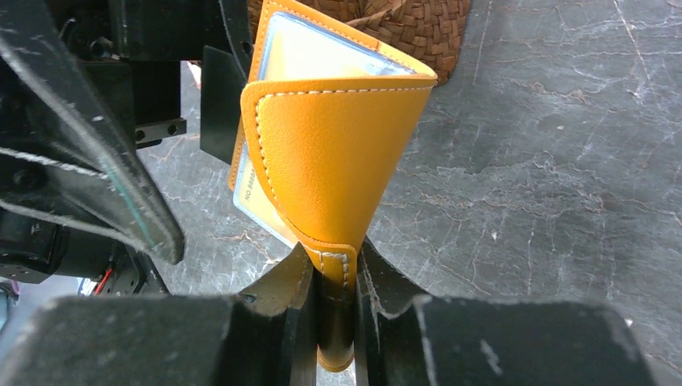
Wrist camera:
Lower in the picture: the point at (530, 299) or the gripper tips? the point at (530, 299)
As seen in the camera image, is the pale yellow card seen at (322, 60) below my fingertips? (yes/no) no
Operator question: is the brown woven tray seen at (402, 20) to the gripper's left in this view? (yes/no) no
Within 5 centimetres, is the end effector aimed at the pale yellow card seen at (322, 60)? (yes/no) no
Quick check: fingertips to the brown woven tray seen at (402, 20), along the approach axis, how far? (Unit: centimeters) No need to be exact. 13
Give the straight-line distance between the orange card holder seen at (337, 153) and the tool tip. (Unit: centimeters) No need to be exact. 7
